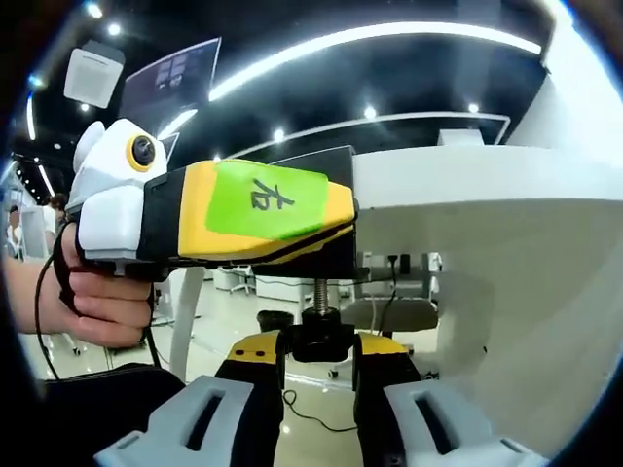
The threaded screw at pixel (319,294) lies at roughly 0.102 m from the camera.
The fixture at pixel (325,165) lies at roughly 0.084 m from the camera.
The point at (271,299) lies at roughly 3.119 m from the camera.
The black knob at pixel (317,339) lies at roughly 0.092 m from the camera.
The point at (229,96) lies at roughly 2.354 m from the camera.
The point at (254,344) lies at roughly 0.084 m from the camera.
